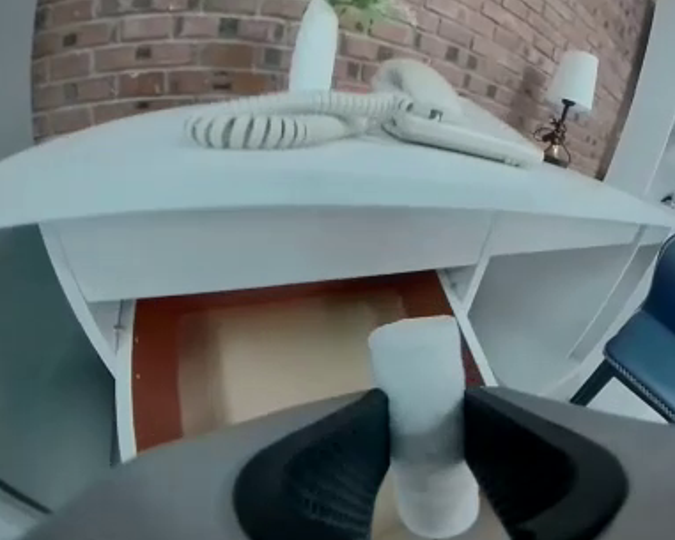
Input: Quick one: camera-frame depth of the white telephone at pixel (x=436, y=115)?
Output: 19.3 cm
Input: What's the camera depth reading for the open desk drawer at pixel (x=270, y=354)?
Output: 27.6 cm
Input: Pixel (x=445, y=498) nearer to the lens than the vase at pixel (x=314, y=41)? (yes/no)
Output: yes
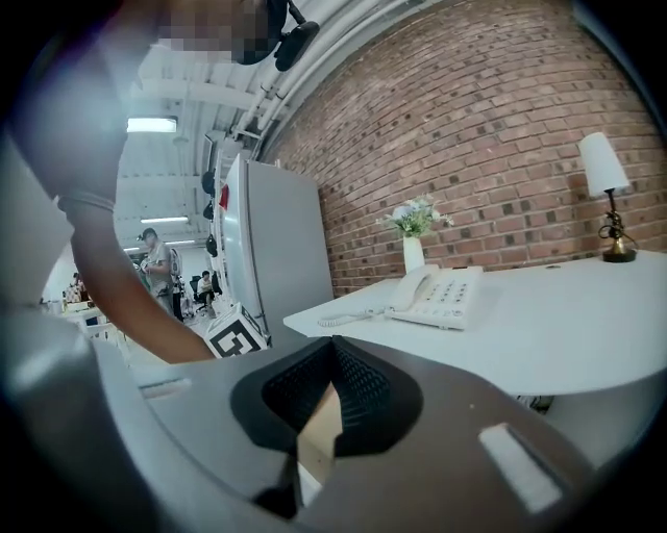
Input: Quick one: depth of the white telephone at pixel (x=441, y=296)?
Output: 26.8 cm
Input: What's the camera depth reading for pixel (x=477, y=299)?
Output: 23.6 cm
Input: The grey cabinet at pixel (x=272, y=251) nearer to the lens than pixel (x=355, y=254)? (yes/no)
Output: yes
